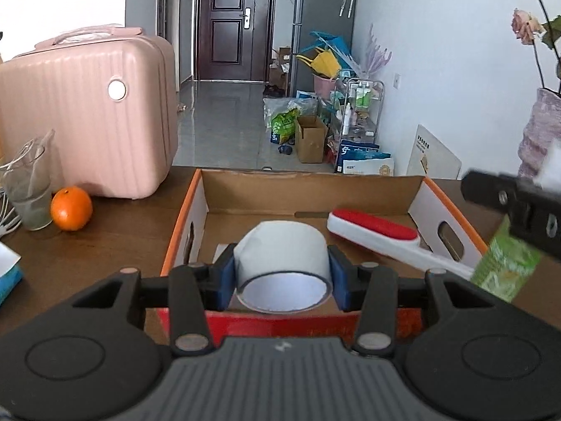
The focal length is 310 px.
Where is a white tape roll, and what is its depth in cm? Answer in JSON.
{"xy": [283, 282], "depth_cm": 13.4}
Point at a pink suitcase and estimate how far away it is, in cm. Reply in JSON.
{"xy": [100, 85], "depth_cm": 34.4}
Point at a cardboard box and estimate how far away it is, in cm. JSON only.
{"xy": [311, 131], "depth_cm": 224.9}
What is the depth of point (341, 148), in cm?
203.4
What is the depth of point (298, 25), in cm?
272.6
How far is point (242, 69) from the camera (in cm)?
458.6
